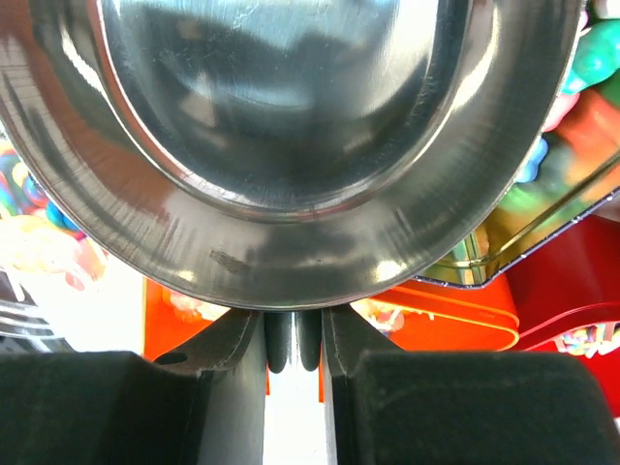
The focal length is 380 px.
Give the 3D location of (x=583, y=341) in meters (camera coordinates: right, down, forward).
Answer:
(0.220, 0.087, 0.305)

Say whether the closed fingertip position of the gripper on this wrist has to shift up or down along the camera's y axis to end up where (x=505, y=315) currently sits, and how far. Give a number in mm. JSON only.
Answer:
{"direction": "down", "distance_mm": 19}

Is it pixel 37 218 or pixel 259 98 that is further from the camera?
pixel 37 218

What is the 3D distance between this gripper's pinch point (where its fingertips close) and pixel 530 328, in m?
0.128

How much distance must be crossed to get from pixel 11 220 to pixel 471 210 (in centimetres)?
17.6

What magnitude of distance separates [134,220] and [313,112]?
0.059 metres

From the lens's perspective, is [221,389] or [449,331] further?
[449,331]

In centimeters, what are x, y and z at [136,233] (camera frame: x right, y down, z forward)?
(-4.9, 0.0, 10.4)

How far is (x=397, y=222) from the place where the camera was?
111 millimetres

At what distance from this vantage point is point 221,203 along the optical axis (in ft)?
0.387

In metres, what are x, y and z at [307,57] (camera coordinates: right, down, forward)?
(-0.001, -0.049, 0.104)

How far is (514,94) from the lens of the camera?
0.092m

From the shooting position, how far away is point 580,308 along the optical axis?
0.569ft

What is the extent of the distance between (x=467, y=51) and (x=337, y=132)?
0.040 meters

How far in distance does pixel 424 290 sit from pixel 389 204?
67 millimetres

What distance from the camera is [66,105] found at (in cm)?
9.7

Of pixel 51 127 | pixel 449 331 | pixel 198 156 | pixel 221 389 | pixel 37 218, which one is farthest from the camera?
pixel 449 331

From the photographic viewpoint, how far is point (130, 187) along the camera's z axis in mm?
108

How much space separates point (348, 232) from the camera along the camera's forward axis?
114 mm

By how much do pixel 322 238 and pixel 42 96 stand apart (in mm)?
81

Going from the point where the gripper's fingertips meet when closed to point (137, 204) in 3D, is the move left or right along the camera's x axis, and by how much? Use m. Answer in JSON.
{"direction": "left", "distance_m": 0.044}

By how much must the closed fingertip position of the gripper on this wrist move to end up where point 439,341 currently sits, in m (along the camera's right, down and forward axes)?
(0.090, 0.051, 0.102)

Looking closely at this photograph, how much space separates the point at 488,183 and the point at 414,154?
0.079 ft

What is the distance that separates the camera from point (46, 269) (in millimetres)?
166

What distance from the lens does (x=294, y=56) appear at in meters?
0.104

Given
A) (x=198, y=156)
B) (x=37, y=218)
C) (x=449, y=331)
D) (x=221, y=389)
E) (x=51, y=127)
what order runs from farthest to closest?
(x=449, y=331) > (x=37, y=218) > (x=198, y=156) > (x=51, y=127) > (x=221, y=389)

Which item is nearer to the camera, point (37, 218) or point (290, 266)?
point (290, 266)
